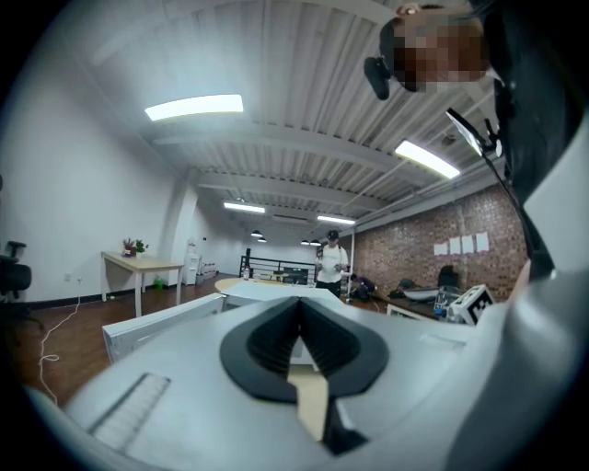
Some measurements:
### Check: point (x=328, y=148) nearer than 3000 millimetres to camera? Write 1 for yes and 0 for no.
1

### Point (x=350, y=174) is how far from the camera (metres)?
2.630 metres

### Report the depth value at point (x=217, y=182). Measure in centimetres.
296.4 centimetres

